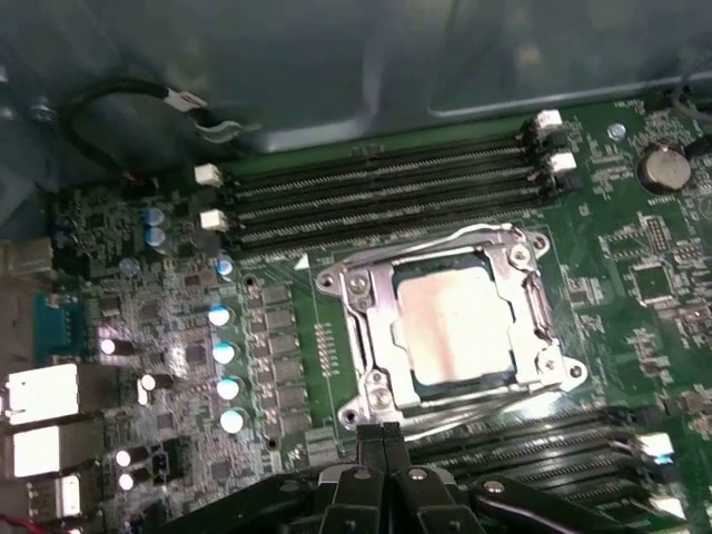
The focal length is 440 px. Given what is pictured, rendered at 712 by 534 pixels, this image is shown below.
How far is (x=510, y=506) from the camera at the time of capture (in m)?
0.10

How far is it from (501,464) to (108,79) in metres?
0.20

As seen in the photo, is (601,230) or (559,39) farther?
(601,230)

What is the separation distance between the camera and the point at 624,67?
0.19 m

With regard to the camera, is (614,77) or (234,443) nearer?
(234,443)

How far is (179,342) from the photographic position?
181mm

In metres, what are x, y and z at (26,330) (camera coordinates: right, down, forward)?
(-0.123, 0.022, 0.164)

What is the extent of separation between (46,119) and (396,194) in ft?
0.43

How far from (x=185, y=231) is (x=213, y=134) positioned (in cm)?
4.4

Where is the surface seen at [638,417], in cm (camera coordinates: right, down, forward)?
(10.5, 5.4, 16.2)

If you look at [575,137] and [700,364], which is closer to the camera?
[700,364]

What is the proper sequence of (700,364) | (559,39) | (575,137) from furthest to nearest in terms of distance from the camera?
(575,137)
(700,364)
(559,39)

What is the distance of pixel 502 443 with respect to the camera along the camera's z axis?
17.2 cm

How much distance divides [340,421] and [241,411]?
0.04 m

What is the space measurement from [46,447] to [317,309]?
0.10 meters

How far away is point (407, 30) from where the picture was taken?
5.74 inches

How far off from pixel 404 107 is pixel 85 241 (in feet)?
0.49

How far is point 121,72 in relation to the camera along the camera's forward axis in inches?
5.54

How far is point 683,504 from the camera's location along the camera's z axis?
171 millimetres

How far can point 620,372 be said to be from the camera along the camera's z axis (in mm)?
182

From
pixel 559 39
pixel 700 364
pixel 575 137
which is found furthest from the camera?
pixel 575 137

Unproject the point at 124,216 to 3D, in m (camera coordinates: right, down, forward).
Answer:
(-0.101, -0.024, 0.193)

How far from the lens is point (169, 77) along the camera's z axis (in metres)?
0.15
